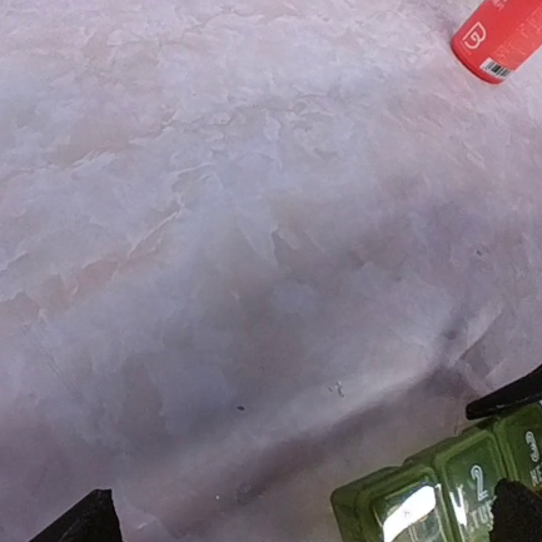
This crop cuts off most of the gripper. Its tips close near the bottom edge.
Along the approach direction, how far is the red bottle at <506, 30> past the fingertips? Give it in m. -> 0.234 m forward.
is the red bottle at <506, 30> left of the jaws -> Nope
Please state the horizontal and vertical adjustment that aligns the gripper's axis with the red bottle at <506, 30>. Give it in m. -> 0.140 m right, then 0.144 m up.
